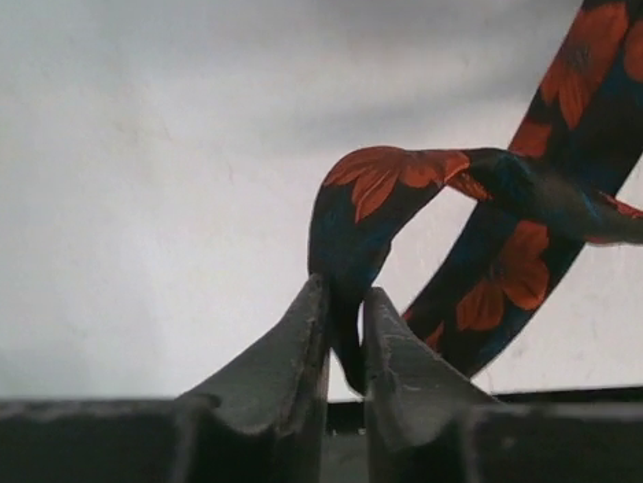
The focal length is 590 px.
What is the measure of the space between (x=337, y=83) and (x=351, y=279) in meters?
0.117

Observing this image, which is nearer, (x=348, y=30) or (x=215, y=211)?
(x=348, y=30)

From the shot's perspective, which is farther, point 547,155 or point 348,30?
point 348,30

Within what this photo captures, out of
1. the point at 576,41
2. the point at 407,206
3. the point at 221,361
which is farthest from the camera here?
the point at 221,361

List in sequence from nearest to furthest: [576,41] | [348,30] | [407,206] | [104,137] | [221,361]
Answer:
[407,206], [576,41], [348,30], [104,137], [221,361]

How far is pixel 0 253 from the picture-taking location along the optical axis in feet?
0.903

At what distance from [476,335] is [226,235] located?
5.04 inches

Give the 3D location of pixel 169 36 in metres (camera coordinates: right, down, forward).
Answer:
(-0.058, -0.079, 0.229)

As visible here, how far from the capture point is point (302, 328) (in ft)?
0.361

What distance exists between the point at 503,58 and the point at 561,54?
0.088 feet

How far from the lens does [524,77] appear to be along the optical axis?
0.730 ft

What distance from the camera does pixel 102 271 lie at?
0.274 meters

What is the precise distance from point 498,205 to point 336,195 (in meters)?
0.046

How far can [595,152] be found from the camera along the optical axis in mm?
188

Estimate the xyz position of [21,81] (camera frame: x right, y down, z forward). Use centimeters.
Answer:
(-12.1, -6.5, 24.2)

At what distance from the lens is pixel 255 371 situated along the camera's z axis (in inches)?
3.54

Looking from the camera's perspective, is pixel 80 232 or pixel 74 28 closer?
pixel 74 28

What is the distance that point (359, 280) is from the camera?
0.452 ft

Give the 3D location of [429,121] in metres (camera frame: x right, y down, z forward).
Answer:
(0.044, -0.048, 0.233)

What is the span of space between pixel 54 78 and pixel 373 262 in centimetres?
17.1

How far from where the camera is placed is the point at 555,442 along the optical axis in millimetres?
33

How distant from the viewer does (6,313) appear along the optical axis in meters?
0.288

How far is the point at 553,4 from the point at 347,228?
13.7 cm
